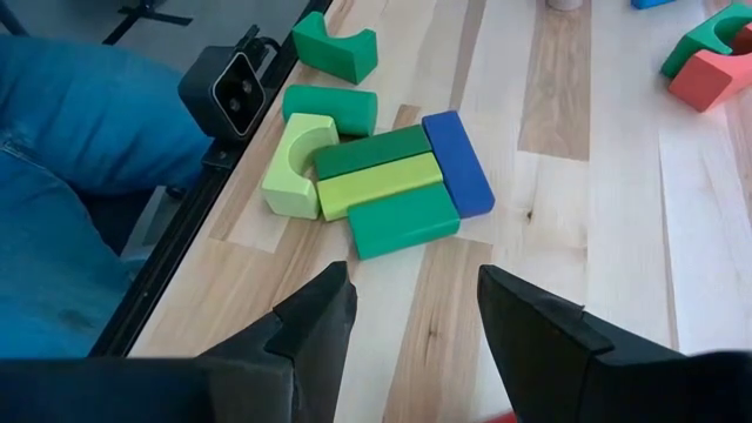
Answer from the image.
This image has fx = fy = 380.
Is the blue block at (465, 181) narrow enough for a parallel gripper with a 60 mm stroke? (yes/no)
yes
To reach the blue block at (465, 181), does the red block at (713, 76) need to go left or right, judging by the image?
left
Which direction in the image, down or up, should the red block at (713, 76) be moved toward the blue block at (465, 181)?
down
